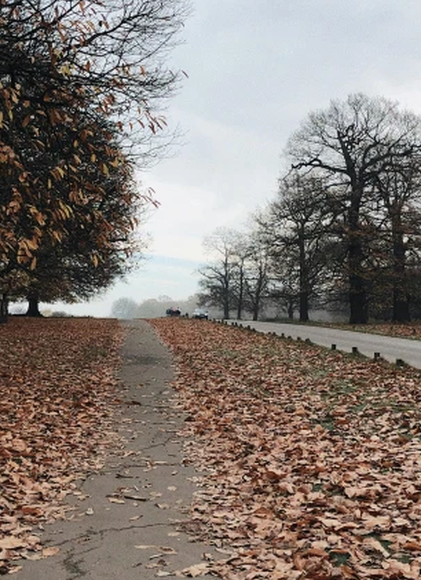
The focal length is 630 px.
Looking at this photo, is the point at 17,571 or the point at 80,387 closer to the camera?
the point at 17,571

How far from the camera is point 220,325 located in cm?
3902

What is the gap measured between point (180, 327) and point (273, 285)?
37.1 meters

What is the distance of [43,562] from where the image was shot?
4739 mm

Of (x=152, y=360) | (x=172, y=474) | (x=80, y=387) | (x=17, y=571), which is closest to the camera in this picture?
(x=17, y=571)

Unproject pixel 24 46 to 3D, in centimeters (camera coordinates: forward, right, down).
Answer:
(997, -304, -398)

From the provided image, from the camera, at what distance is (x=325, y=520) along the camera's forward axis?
553cm

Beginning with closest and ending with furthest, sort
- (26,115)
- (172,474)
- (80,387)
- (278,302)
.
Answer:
(172,474)
(26,115)
(80,387)
(278,302)

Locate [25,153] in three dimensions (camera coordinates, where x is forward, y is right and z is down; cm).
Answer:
(1174, -354, -261)

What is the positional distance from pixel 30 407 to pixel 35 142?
426cm

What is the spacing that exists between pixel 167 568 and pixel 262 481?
231 centimetres

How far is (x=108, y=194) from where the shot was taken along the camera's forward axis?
38.1 ft

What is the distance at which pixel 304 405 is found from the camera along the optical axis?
1083 cm

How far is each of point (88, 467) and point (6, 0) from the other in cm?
801

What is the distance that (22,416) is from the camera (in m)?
9.46

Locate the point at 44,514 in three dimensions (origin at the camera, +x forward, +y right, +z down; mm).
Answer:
(5776, -1535, 2073)

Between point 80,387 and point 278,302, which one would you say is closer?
point 80,387

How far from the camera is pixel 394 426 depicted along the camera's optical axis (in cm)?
915

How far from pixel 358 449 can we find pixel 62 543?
161 inches

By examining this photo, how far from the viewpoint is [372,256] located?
125 feet

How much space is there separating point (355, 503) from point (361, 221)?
3340cm

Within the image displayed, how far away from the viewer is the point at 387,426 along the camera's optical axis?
9140 mm
